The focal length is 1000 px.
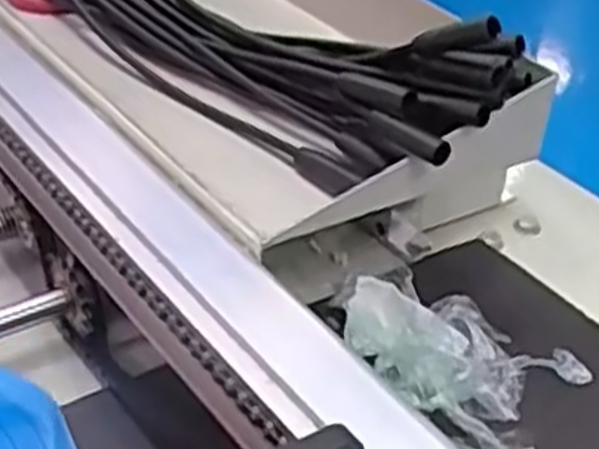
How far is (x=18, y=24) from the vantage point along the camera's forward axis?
614 mm

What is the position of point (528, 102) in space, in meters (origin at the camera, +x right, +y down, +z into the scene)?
(0.119, -0.063, 0.522)

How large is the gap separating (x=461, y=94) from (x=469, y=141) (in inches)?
1.11

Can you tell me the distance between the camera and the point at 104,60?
0.591 metres

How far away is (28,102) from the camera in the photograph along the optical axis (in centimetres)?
54.2

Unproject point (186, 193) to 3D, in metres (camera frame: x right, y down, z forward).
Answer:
(-0.056, -0.015, 0.501)

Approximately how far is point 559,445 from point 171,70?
29.4 centimetres

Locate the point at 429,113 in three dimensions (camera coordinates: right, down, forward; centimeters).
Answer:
(6.5, -5.5, 50.2)

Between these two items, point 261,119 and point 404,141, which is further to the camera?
point 261,119

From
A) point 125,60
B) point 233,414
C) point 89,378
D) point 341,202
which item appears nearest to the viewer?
point 233,414

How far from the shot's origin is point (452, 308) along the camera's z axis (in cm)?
54.3

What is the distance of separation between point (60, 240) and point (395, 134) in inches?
7.22

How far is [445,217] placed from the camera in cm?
67.4

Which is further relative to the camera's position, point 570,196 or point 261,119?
point 570,196

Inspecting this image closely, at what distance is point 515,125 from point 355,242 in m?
0.169

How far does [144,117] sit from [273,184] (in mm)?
86

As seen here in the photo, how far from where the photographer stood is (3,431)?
0.175 meters

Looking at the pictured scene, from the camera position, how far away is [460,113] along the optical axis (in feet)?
1.630

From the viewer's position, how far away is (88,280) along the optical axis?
0.531m

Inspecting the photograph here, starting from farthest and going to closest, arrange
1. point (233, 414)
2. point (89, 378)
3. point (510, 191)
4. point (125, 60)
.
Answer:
point (510, 191) → point (125, 60) → point (89, 378) → point (233, 414)

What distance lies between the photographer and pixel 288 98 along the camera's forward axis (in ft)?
1.806

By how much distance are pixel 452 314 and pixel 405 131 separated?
0.112m

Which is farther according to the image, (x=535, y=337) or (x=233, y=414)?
(x=535, y=337)
